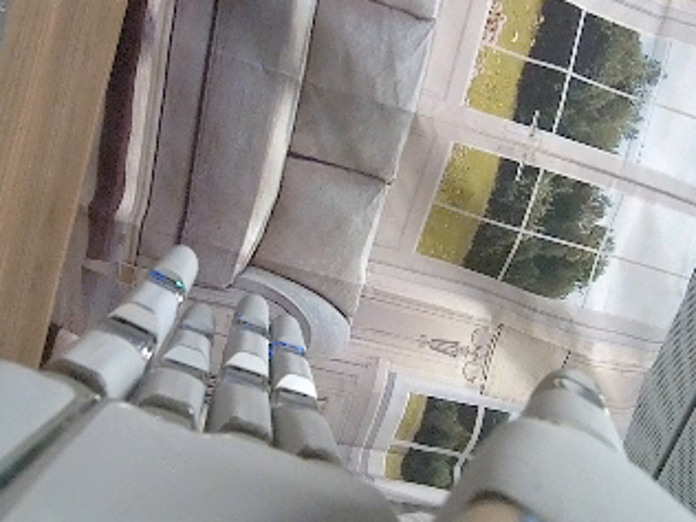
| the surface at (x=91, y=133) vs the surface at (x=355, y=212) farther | the surface at (x=355, y=212) |
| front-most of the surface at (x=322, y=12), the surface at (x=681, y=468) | the surface at (x=322, y=12) |
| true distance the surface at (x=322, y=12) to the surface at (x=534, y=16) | 10.6 inches |
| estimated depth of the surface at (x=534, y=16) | 26.4 inches |
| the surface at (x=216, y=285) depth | 26.0 inches |
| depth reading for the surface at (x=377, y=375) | 28.1 inches |
